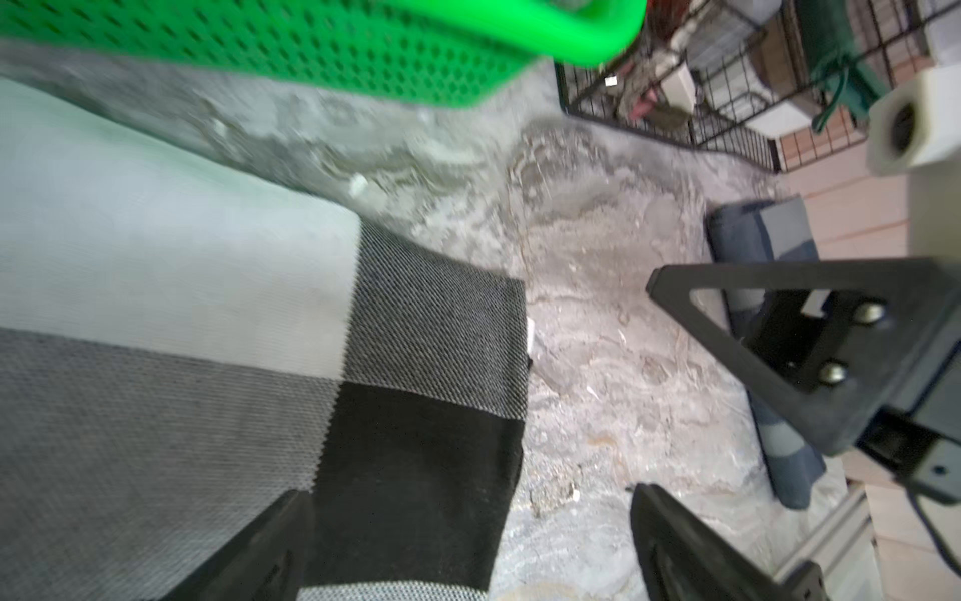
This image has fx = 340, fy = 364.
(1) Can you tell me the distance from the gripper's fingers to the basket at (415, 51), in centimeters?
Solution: Around 15.9 cm
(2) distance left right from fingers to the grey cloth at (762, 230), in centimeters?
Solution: Right by 30.6 cm
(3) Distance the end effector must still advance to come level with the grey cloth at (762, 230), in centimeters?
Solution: Around 28.7 cm
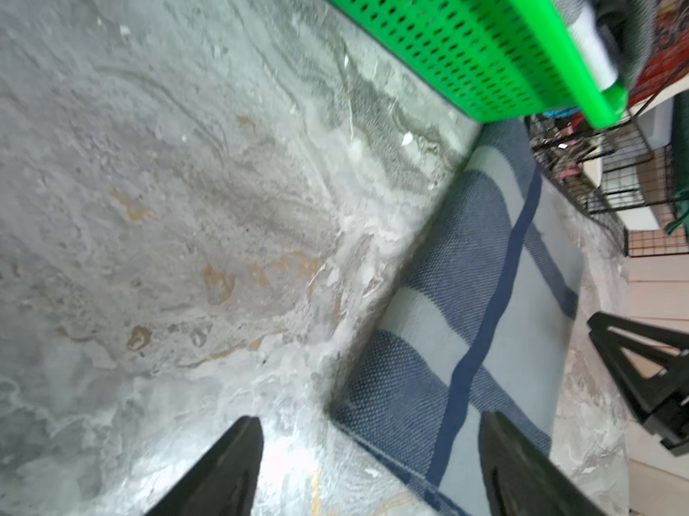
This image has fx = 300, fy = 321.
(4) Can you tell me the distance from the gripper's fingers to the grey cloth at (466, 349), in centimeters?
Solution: Around 13.7 cm
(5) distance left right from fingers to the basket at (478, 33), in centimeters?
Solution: Right by 6.1 cm
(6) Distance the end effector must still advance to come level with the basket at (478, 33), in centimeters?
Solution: Around 14.3 cm
